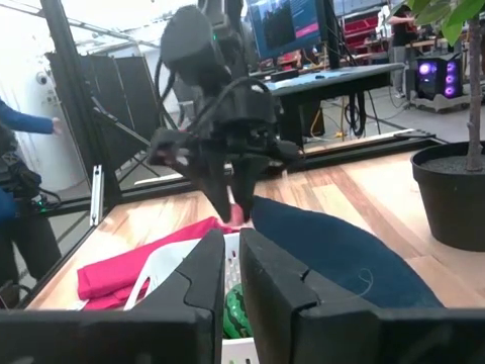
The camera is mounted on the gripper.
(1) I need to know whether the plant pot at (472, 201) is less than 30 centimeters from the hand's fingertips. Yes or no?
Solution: no
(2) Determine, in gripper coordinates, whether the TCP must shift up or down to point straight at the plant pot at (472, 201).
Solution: down
